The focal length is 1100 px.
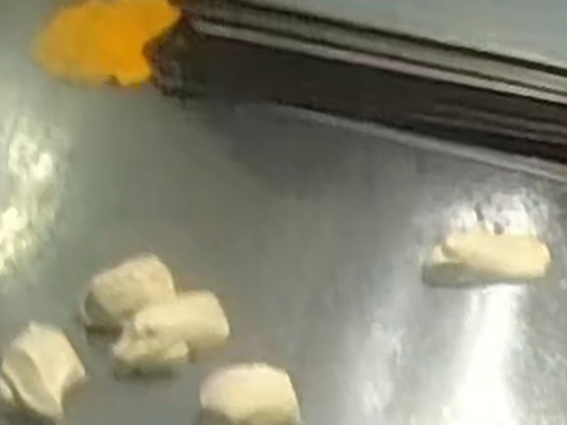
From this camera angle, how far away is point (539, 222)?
92.5 centimetres

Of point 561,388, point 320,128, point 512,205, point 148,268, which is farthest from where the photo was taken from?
point 320,128

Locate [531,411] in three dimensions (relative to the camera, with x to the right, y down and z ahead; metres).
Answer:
(0.173, 0.140, 0.755)

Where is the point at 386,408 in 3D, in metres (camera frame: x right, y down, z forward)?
(0.071, 0.136, 0.760)

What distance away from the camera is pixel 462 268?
0.86 metres

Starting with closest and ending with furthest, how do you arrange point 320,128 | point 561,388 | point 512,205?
point 561,388
point 512,205
point 320,128

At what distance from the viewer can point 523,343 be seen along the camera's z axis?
2.656 feet

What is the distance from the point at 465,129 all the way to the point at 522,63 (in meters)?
0.10

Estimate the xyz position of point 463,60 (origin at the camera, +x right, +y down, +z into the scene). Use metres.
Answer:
(0.159, -0.135, 0.971)

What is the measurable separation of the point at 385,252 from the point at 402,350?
0.395 feet

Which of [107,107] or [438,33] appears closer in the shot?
[438,33]

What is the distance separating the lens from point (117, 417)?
0.81 meters

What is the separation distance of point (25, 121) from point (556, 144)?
524mm

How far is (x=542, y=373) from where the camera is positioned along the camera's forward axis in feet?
2.56

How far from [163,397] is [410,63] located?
38.5 cm

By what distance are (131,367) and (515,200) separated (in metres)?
0.37

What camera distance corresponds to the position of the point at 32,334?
79.7 centimetres

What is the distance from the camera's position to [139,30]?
3.891 ft

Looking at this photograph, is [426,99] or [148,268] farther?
[426,99]

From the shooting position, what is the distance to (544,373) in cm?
78.2

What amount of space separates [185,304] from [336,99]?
0.32 metres

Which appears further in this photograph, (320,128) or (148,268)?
(320,128)

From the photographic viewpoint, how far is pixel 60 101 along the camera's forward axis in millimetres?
1119
